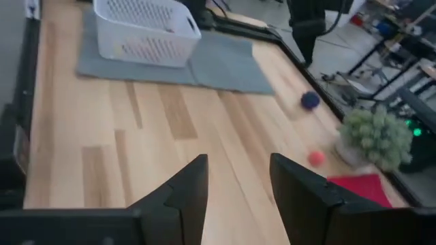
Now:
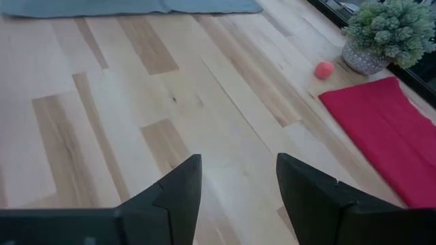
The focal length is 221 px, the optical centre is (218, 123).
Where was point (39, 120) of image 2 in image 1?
[84, 166]
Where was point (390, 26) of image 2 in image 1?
[374, 136]
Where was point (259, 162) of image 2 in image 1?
[247, 235]
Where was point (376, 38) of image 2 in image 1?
[362, 142]
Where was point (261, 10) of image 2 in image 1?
[274, 93]
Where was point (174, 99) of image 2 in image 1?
hidden
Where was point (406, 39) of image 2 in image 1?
[386, 149]
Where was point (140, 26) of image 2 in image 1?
[173, 95]
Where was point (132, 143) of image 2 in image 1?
hidden
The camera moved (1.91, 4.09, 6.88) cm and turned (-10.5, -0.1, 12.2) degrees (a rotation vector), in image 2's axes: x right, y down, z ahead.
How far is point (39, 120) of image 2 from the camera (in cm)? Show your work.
Same point in image 1: (84, 166)
Lens distortion: small
Without the rotation = (84, 166) rotated by (10.5, 0.1, -12.2) degrees = (96, 152)
Parallax in x = 96 − 39 = 57 px
Pixels from centre = 96 − 218 = -122 px
Depth = (focal length × move right − pixels from centre × move ahead) / parallax = (221 × 1.91 − (-122) × 6.88) / 57 = (422.11 − (-839.36)) / 57 = 1261.47 / 57 = 22.1 cm
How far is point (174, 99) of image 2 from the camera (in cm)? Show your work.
Same point in image 1: hidden, so can't triangulate
Depth by eye ≈ 28.4 cm
